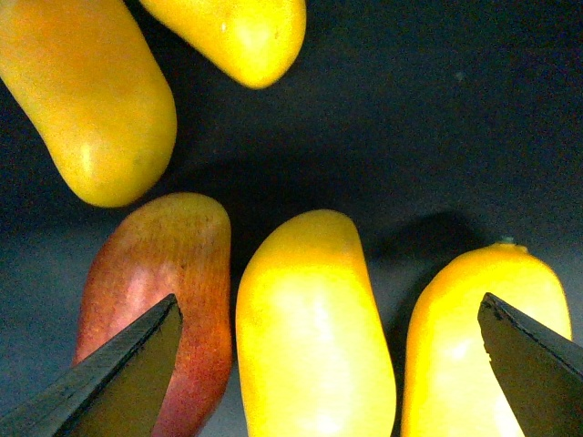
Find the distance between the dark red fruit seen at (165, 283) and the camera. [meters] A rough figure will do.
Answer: It's about 0.14m away.
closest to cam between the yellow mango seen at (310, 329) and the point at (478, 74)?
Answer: Should be the yellow mango seen at (310, 329).
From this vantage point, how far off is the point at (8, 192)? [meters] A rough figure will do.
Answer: Maybe 0.19m.
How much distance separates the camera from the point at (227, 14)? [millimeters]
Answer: I'd say 163mm.
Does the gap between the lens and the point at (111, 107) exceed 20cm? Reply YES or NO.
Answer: NO
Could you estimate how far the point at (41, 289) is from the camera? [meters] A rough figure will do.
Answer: Around 0.19m.
